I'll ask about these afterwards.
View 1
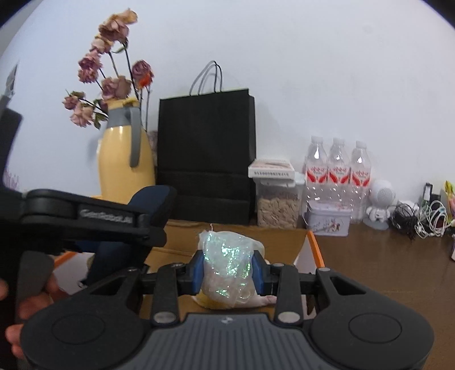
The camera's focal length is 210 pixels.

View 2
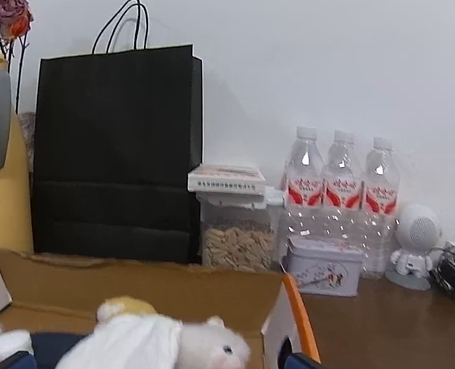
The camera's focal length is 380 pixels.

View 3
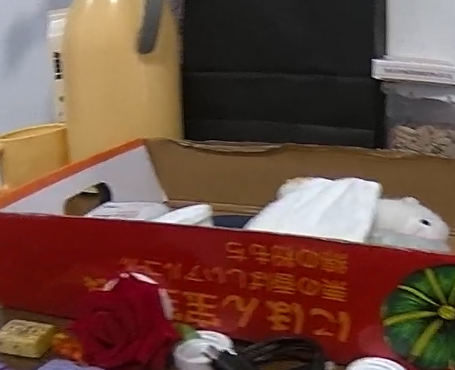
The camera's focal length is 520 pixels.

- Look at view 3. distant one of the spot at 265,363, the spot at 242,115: the spot at 242,115
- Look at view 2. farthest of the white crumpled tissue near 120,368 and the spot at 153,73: the spot at 153,73
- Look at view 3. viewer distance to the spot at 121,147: 19 inches
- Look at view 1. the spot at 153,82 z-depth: 23 inches
